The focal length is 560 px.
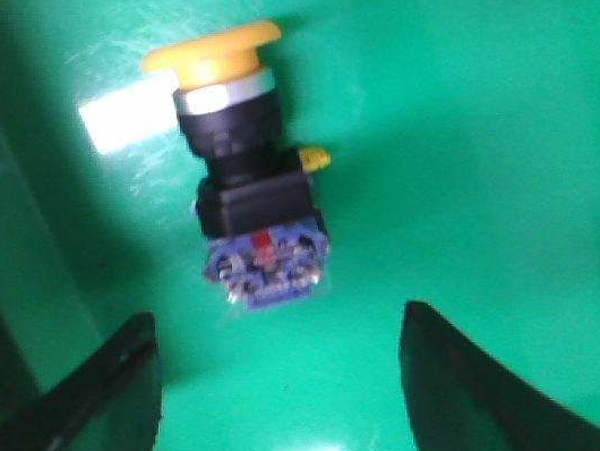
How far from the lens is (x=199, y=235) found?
0.184 metres

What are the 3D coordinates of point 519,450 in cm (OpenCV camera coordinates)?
(2.6, 2.6, 6.8)

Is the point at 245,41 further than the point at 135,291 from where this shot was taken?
No

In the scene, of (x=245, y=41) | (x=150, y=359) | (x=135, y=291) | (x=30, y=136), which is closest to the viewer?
(x=150, y=359)

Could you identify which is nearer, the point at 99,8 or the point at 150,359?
the point at 150,359

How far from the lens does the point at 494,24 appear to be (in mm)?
172

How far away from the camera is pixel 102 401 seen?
80mm

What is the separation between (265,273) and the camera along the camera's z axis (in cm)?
15.8

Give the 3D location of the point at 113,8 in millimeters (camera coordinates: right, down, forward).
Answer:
(-56, -65, 163)

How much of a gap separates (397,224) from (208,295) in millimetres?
68

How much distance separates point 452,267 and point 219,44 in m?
0.108

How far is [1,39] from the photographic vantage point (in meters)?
0.155

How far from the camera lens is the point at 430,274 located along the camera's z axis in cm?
19.2

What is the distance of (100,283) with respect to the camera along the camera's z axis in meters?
0.179

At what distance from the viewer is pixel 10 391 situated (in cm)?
13.0

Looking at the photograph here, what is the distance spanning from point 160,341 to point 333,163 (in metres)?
0.085

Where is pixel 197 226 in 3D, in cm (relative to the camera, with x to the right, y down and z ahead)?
(-3.4, 0.0, 18.3)

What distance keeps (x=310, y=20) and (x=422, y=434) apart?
120 millimetres

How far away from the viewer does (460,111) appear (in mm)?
178

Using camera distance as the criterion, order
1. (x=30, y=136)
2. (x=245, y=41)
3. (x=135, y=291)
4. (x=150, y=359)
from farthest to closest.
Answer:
(x=135, y=291), (x=30, y=136), (x=245, y=41), (x=150, y=359)

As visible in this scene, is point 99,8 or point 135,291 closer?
point 99,8

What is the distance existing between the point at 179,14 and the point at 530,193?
0.410 feet

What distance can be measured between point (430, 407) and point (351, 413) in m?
0.110
